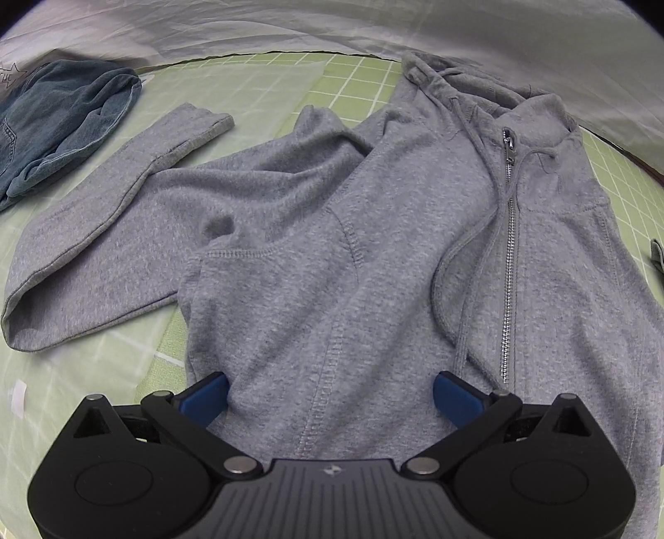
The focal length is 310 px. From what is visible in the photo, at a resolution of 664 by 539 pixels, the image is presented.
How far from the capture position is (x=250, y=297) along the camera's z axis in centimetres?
14.5

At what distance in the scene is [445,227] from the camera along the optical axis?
15.2 centimetres

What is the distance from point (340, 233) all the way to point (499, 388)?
0.389 ft

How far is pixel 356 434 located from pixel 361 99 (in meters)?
0.296

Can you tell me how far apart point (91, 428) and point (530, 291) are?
0.744 ft

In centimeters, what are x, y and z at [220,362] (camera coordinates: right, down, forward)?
(-5.1, 2.9, 13.6)

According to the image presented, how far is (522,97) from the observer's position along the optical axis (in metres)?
0.260

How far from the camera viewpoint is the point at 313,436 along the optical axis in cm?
11.1

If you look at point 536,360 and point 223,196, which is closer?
point 536,360

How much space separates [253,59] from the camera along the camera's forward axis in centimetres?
32.4

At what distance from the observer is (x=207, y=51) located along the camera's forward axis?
0.333 m

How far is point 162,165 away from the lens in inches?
8.21

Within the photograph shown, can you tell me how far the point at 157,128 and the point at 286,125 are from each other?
142 mm

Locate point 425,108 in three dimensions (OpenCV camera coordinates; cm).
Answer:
(8.2, -16.7, 22.2)

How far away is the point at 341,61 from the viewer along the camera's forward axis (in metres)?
0.309

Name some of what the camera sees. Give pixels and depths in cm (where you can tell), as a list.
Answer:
- green grid mat [257, 78]: 29.0 cm
- small white scrap [18, 395]
- blue denim garment [57, 124]
- grey zip-up hoodie [332, 257]: 15.6 cm

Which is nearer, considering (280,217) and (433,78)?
(280,217)

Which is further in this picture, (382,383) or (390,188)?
(390,188)
